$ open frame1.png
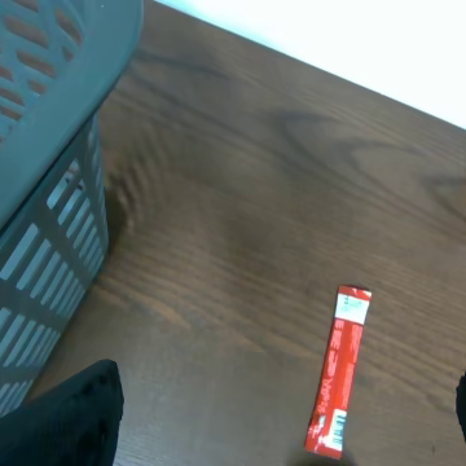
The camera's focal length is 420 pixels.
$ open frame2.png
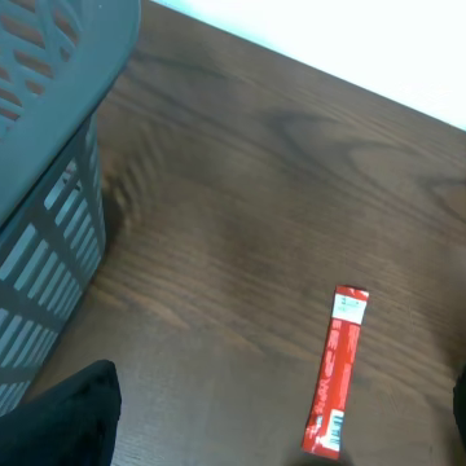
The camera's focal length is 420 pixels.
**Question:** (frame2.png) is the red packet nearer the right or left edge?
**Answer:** Right

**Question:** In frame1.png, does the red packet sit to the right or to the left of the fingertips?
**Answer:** Right

